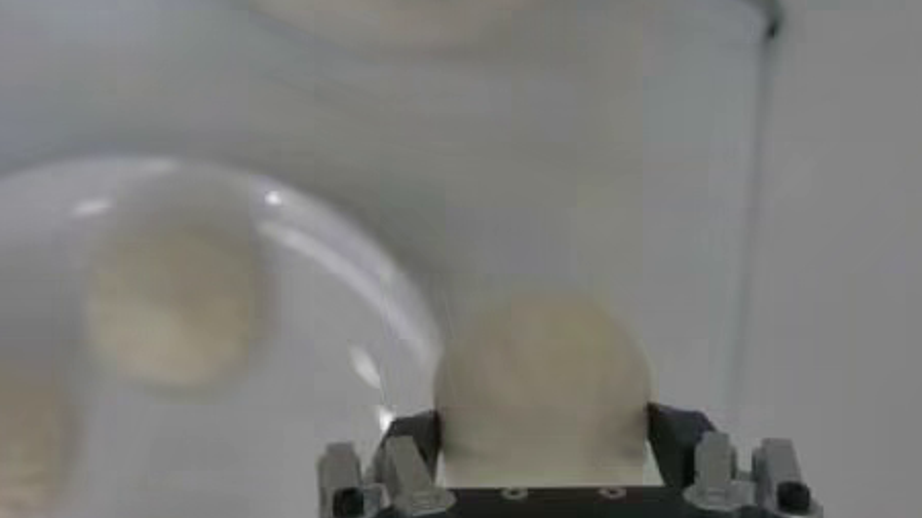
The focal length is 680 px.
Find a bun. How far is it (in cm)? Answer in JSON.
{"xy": [543, 379], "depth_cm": 21.9}
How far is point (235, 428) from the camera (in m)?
0.338
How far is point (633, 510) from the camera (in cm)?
15.6
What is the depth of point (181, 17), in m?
0.342
